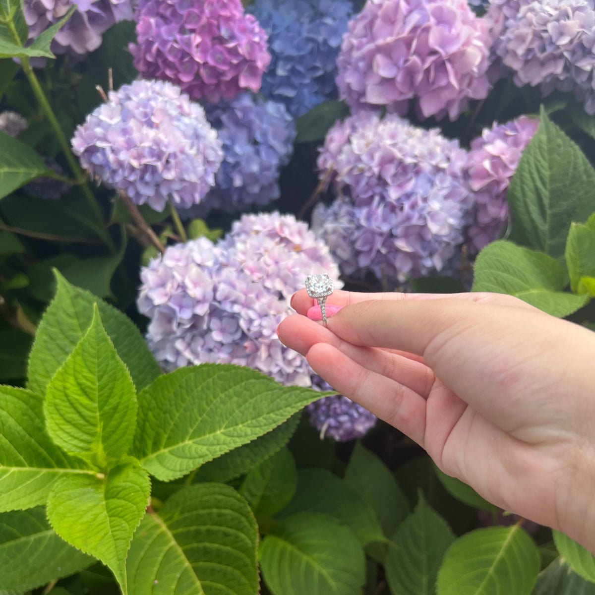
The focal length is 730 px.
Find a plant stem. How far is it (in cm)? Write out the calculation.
Location: (66, 149)
Edge pixels: (12, 27), (114, 253)
Size in the image = √((114 − 12)² + (253 − 27)²) = 248 px
True size ≈ 18.7 cm
Distance = focal length × true size / size in the image = 730 × 18.7 / 248 = 55.0 cm
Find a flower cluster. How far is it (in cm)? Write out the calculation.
Location: (232, 297)
Edge pixels: (148, 341), (325, 247)
Size in the image = √((325 − 148)² + (341 − 247)²) = 200 px
True size ≈ 13.7 cm
Distance = focal length × true size / size in the image = 730 × 13.7 / 200 = 50.0 cm
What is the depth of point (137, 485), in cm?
41.9
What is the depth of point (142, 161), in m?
0.50
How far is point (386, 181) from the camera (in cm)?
55.4
